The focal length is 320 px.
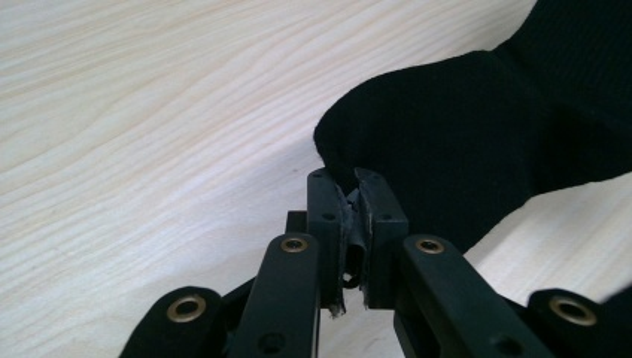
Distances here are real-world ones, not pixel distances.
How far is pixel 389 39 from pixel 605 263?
0.194m

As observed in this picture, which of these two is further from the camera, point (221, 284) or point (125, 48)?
point (125, 48)

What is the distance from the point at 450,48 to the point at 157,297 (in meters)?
0.251

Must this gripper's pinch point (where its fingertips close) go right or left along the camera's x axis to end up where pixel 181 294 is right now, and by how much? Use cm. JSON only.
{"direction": "left", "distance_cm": 3.5}

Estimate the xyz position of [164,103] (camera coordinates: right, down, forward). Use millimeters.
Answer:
(-92, -46, 196)

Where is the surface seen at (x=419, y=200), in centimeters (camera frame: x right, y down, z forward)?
(4.0, 0.8, 12.4)

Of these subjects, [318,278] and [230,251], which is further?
[230,251]

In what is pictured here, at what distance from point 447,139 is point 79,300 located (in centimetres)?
17.8

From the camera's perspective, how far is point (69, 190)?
16.6cm

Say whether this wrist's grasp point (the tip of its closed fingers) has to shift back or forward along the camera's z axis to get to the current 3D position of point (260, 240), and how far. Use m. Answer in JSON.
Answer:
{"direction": "forward", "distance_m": 0.050}

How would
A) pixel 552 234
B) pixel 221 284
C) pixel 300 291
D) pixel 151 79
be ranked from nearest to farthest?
1. pixel 300 291
2. pixel 221 284
3. pixel 552 234
4. pixel 151 79

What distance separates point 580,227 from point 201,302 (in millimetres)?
212

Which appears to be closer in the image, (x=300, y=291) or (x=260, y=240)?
(x=300, y=291)

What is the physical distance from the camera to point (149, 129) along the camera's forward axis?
0.187 m

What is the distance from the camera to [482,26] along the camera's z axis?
0.259 m

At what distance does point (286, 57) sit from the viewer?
0.223 m

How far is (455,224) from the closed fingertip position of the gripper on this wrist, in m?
0.051

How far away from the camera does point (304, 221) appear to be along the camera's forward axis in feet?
0.294

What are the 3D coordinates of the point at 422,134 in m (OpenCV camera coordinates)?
(0.043, -0.018, 0.132)

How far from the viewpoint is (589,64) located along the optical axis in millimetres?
186

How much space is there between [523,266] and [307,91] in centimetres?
16.0

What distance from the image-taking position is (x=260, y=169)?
0.182 meters

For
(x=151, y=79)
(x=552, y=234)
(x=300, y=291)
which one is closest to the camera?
(x=300, y=291)

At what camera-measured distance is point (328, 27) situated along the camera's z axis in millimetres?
241

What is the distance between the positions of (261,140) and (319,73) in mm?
66

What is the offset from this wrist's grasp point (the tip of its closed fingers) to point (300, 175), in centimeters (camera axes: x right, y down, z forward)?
(-1.8, -1.0, 6.9)

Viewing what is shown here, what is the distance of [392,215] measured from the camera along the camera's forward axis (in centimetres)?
8.2
